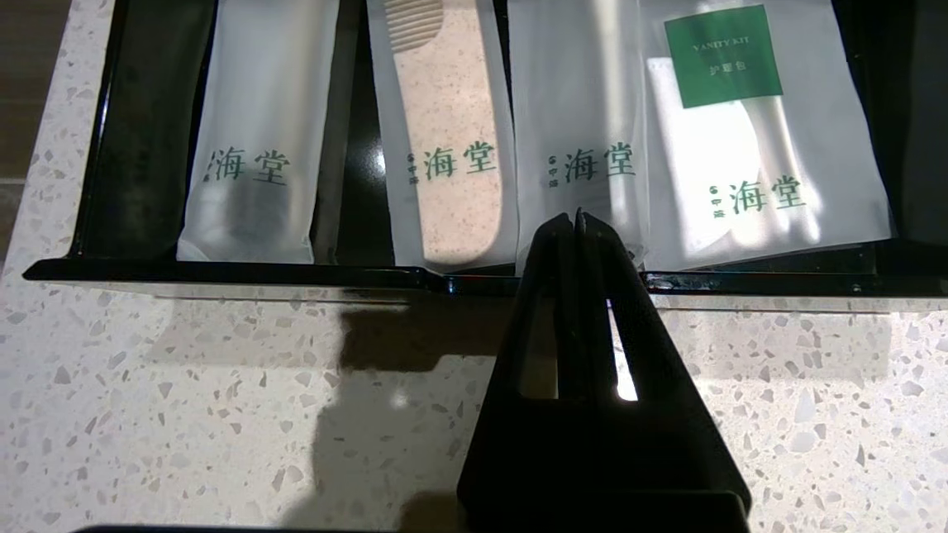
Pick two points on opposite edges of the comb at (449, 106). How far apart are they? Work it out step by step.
Real span ~ 2.5 cm
Opposite edges: (405, 114), (492, 100)
Span in pixels = sqrt((492 - 405)**2 + (114 - 100)**2) = 88 px
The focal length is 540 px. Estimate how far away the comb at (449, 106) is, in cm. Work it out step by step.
Depth = focal length * real span / span in pixels = 540 * 2.5 / 88 = 15.3 cm
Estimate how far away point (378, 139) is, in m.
0.168
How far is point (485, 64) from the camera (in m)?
0.157
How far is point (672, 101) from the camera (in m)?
0.150
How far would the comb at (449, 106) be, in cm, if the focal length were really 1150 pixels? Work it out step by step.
Depth = focal length * real span / span in pixels = 1150 * 2.5 / 88 = 32.7 cm
